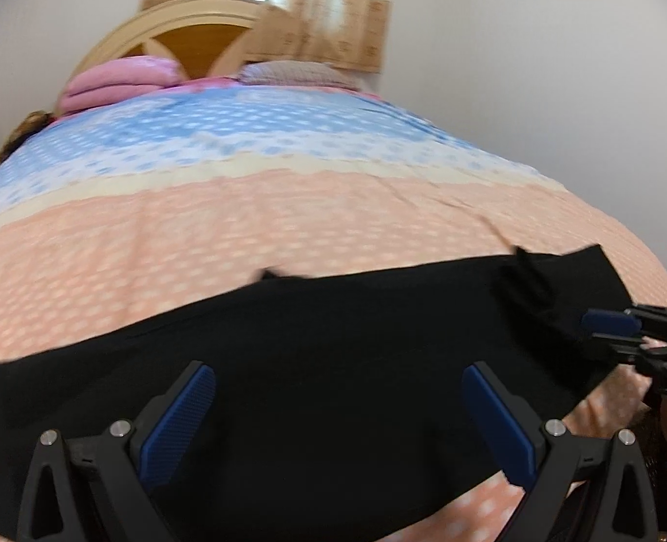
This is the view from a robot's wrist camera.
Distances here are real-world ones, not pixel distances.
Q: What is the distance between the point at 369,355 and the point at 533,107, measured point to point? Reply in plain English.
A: Around 1.695m, point to point.
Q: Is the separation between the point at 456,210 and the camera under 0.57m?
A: yes
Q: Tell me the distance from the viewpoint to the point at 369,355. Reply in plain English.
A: The point at 369,355 sits about 0.168m away.
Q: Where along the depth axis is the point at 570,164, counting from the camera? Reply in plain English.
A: 1.040m, roughly.
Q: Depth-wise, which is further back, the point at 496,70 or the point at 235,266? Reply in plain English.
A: The point at 496,70 is farther.
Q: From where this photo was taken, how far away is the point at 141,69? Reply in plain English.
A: Close to 0.892m.
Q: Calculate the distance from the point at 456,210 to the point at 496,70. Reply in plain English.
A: It comes to 1.637m.
